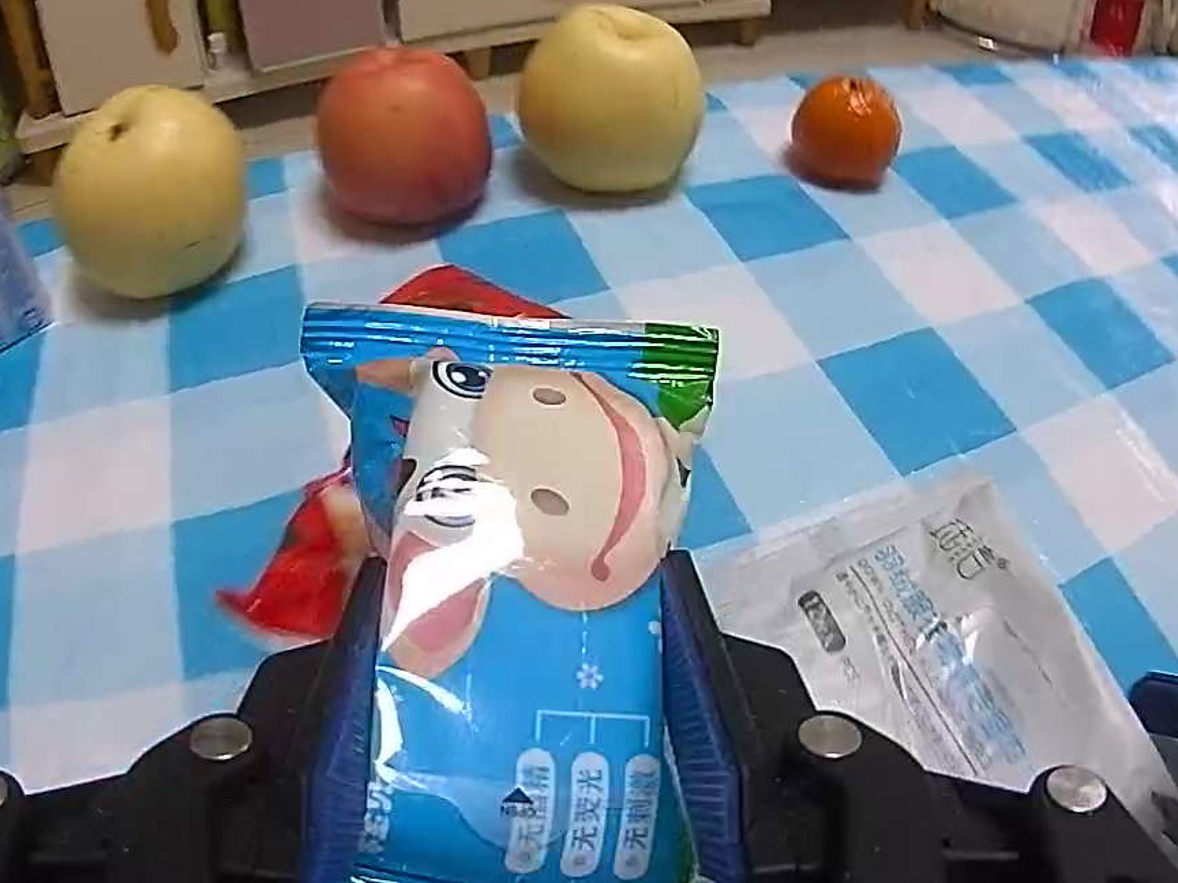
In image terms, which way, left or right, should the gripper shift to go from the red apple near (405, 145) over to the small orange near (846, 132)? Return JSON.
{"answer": "right"}
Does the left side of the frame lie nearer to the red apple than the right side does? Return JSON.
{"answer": "yes"}
